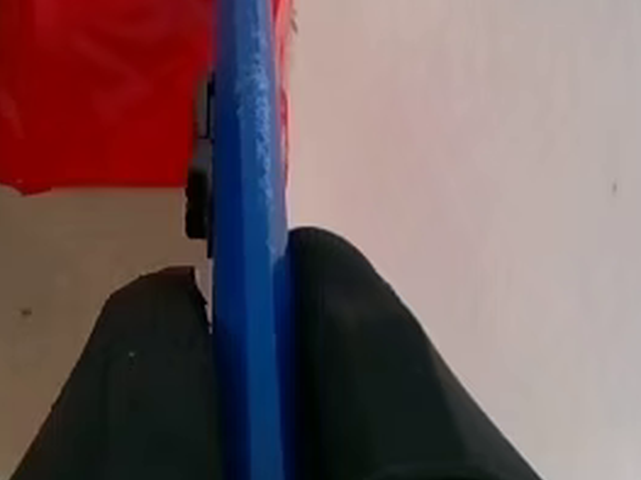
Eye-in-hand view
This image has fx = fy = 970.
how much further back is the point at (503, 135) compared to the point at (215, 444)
Depth difference is 0.135 m.
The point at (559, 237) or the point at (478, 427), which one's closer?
That would be the point at (478, 427).
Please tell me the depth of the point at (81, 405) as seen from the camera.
I'd say 0.067 m.
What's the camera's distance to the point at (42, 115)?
0.127 m.
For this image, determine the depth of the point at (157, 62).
The depth is 0.127 m.
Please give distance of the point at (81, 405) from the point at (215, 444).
0.010 m
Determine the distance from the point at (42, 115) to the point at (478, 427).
About 0.082 m.
